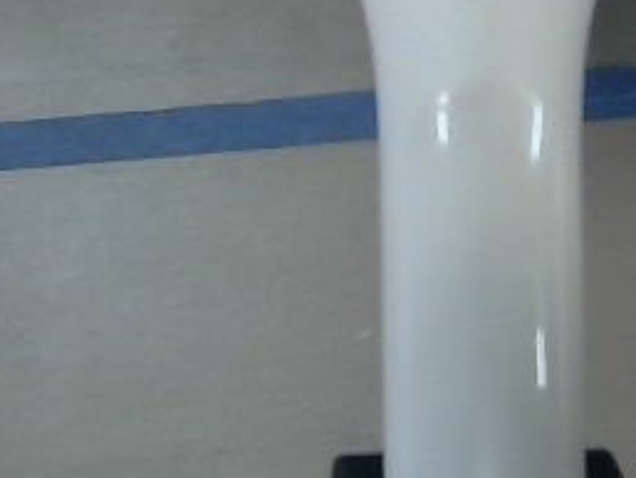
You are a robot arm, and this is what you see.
The estimated depth of the surface at (x=219, y=55) from the camera is 211 millimetres.
Relative to the camera, the surface at (x=567, y=6) sits at a depth of 123 millimetres.
The surface at (x=162, y=13) is at a depth of 209 millimetres.
For the surface at (x=441, y=221) versus the surface at (x=174, y=149), the deeper object is the surface at (x=174, y=149).
